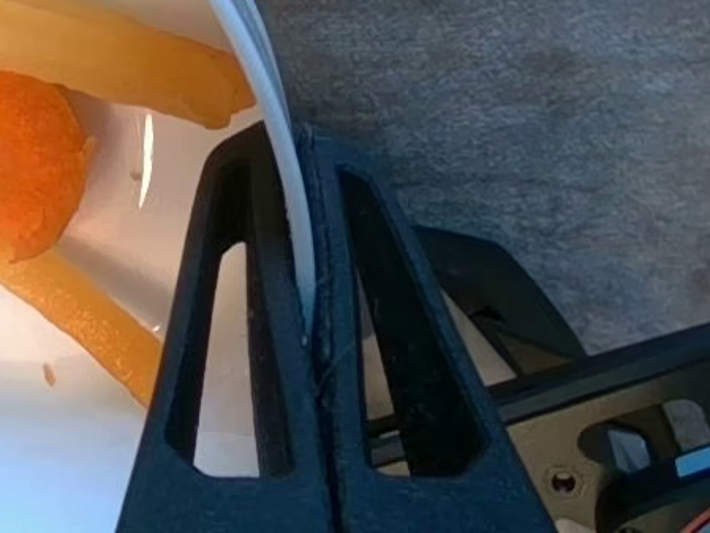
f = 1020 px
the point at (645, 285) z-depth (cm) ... 83.7
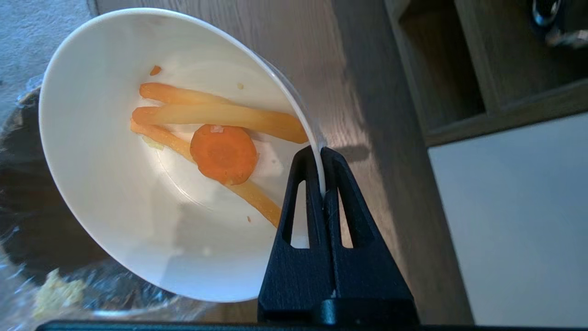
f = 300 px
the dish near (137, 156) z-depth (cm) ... 15.5
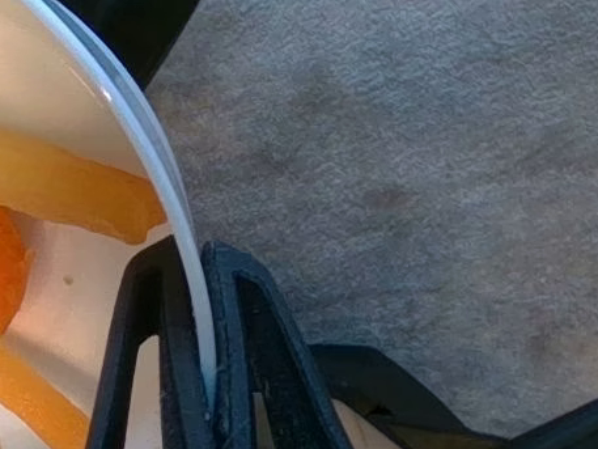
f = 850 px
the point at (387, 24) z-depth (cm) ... 75.9
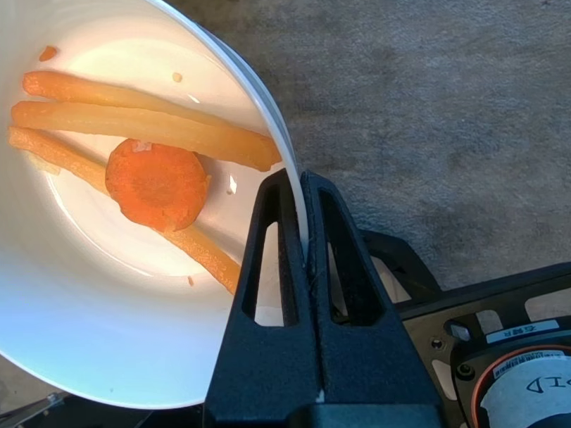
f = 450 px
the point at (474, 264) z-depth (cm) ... 82.7
